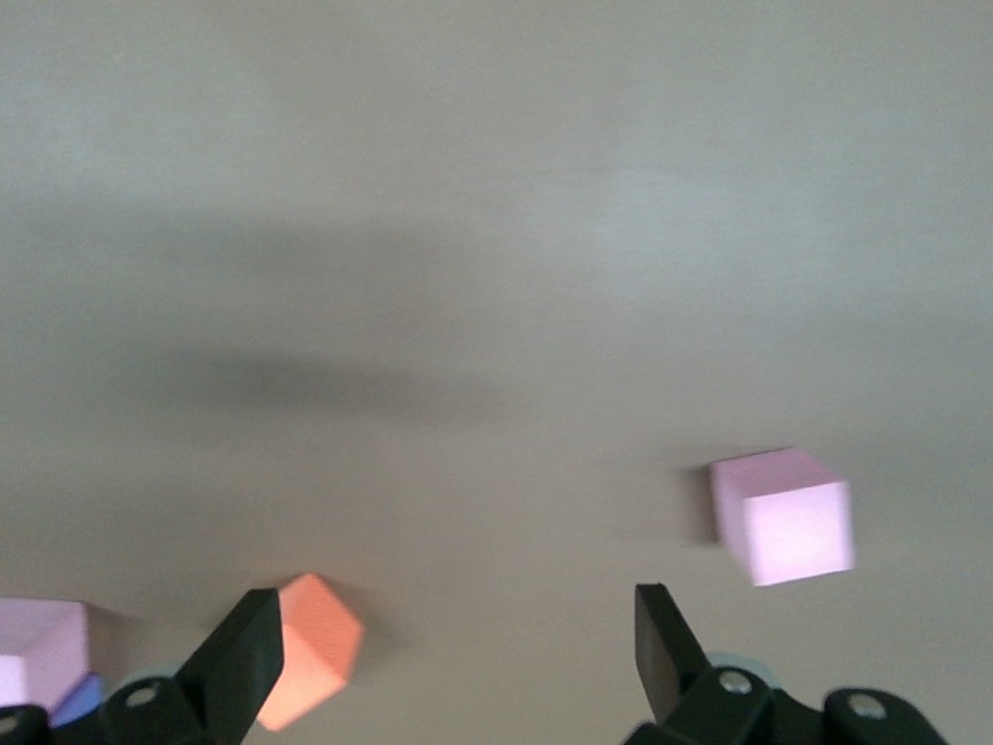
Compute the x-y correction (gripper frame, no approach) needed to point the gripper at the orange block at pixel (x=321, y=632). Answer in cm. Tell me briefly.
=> You'd move 11.1 cm to the left and 14.7 cm down.
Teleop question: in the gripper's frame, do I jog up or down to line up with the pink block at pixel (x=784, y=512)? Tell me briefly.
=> It's down.
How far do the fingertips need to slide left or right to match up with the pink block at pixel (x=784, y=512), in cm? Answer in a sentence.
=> The arm's lateral step to align the jaws with the pink block at pixel (x=784, y=512) is 18.9 cm to the right.
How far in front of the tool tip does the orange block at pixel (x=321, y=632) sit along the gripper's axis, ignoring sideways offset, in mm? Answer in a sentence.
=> Projected onto the approach axis, the distance from the fingertips to the orange block at pixel (x=321, y=632) comes to 235 mm.
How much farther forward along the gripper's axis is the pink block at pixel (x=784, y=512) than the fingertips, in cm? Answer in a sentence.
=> Measured along the approach axis, the fingertips are short of the pink block at pixel (x=784, y=512) by 20.1 cm.
